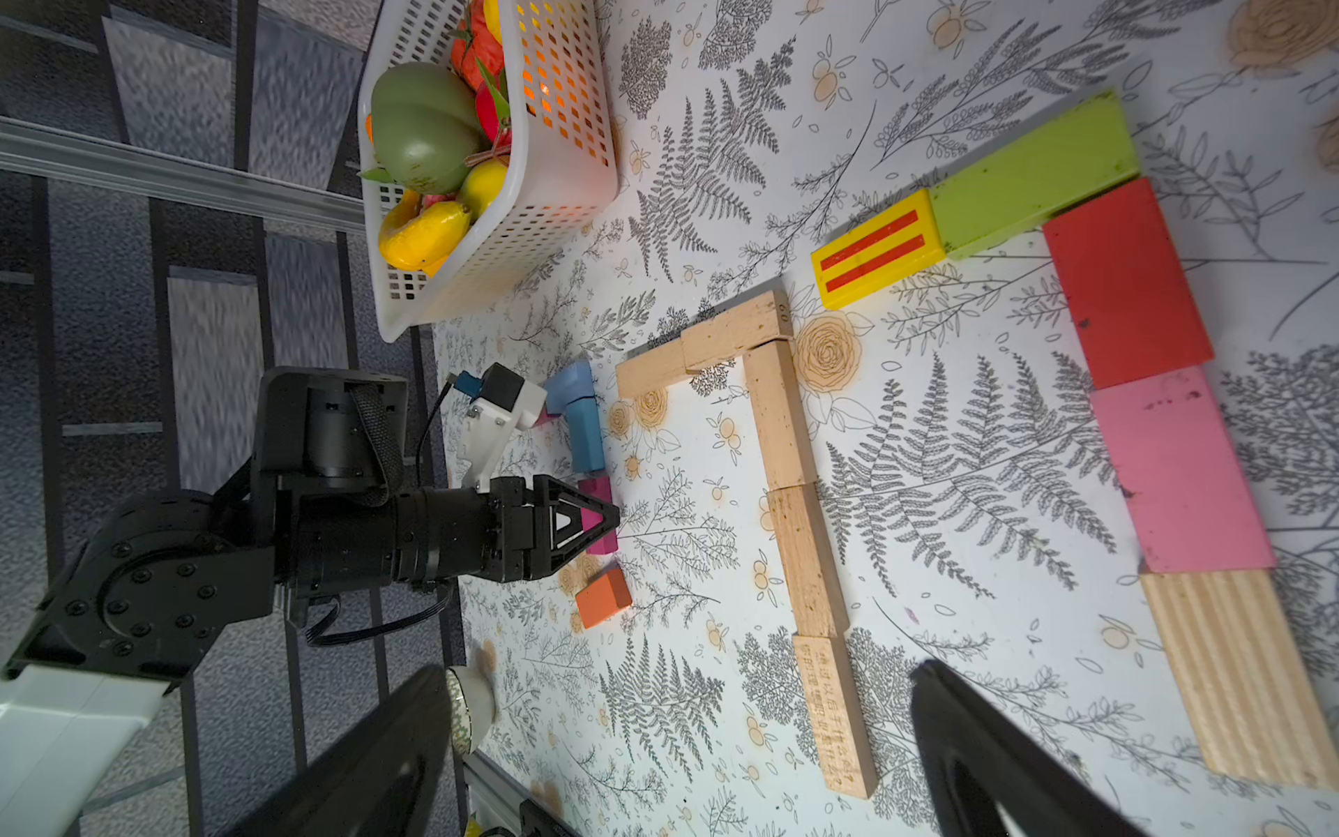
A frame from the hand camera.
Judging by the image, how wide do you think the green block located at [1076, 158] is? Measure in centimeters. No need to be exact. 3 cm
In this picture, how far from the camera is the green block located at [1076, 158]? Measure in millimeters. 168 mm
